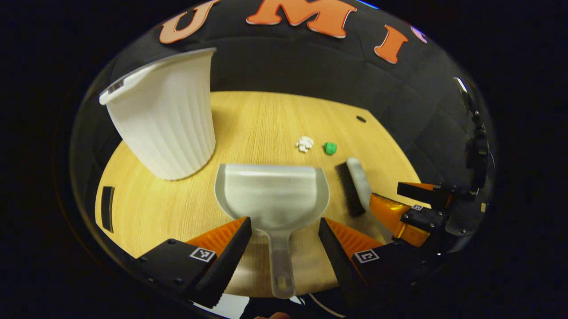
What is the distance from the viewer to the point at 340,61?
14.55 inches

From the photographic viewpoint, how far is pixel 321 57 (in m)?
0.359

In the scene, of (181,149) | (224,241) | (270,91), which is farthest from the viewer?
(270,91)

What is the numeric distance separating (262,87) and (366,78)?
1.442 feet

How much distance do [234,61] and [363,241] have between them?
576 millimetres

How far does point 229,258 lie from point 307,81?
58.6 cm

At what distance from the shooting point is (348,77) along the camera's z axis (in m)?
0.436

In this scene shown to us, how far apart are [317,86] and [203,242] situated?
23.77 inches

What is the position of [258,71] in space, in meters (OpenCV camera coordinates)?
(-0.089, -0.359, 0.399)

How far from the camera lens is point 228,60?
0.337 m

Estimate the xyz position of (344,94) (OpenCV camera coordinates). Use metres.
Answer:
(0.266, -0.333, 0.512)

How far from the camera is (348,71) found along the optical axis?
407 millimetres

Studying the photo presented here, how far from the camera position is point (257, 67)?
0.383 meters

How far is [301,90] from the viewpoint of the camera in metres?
0.490

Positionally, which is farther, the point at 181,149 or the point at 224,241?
the point at 181,149

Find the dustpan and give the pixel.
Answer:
(273,193)

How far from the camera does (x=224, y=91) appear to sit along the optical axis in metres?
0.449
